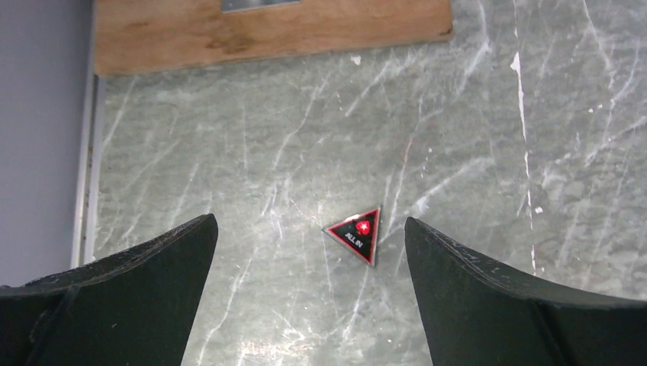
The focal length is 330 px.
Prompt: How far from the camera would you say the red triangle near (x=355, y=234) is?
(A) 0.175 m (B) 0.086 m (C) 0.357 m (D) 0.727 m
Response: C

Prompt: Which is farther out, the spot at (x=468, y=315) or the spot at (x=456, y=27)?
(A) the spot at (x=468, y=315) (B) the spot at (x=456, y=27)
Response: B

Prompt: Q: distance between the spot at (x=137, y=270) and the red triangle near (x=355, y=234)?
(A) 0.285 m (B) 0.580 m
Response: A

